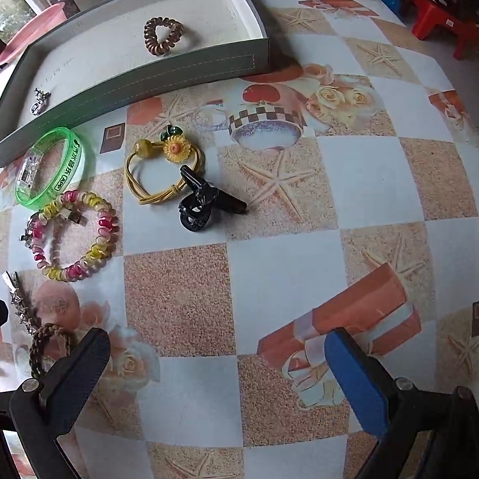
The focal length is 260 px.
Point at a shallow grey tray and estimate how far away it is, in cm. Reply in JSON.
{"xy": [238, 63], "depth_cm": 14.3}
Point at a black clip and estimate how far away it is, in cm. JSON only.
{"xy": [196, 207], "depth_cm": 13.7}
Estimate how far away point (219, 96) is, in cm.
15.9
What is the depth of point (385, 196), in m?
0.13
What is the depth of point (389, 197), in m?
0.13
